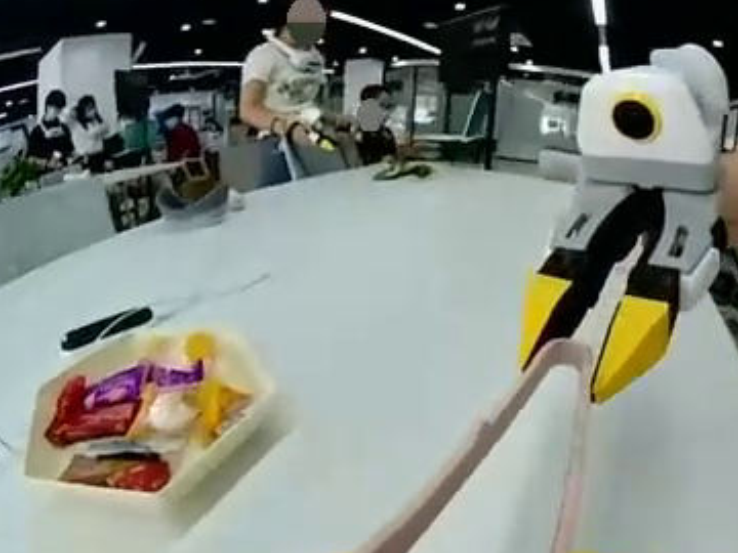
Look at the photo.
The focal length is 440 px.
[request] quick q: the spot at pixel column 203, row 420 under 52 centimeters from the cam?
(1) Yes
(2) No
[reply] 1
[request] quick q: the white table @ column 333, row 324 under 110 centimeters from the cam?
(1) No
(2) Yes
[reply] 2
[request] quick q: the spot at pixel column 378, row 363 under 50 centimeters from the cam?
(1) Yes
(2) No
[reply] 1
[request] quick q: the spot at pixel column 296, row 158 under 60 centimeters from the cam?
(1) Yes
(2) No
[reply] 2
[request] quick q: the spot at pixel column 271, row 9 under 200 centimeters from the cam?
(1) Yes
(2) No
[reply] 2
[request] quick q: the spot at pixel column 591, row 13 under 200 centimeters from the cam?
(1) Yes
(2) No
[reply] 2
